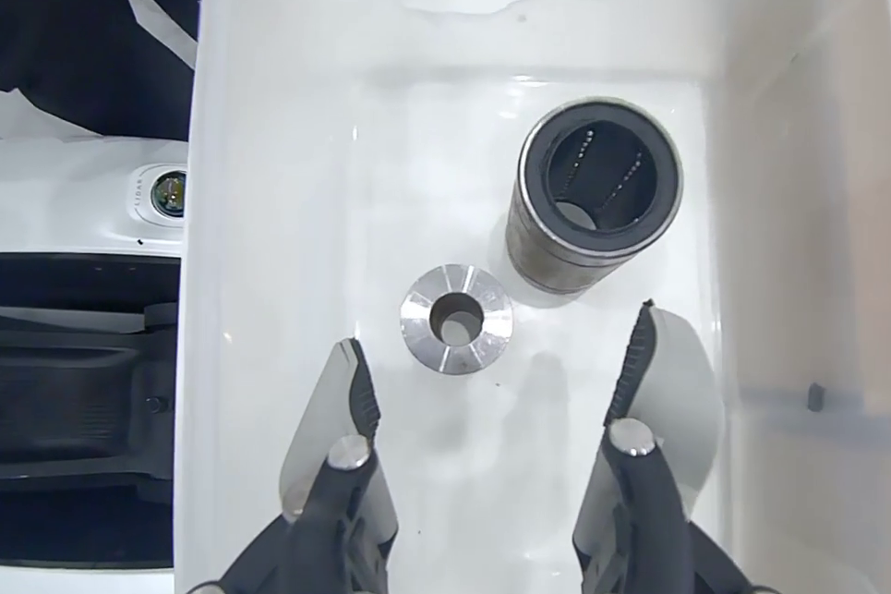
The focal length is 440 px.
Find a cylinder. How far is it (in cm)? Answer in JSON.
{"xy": [596, 192], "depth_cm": 17.6}
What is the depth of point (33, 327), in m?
0.50
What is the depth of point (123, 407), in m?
0.48
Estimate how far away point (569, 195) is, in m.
0.19
